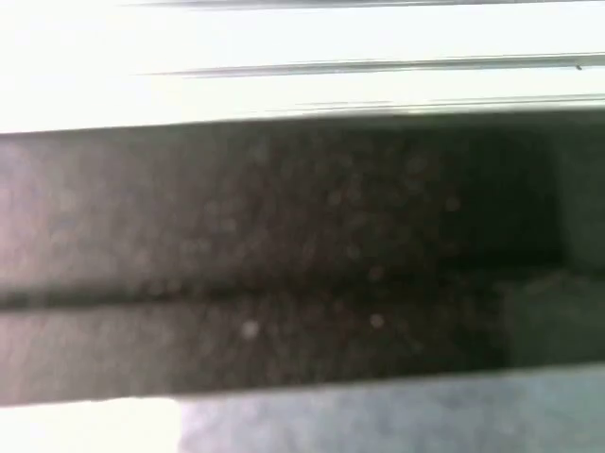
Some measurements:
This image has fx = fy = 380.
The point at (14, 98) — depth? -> Close to 189 mm.
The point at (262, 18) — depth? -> Close to 198 mm.
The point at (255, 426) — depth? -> Close to 159 mm.
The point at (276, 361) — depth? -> Close to 164 mm.
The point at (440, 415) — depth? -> Close to 163 mm.
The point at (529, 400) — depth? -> Close to 165 mm.
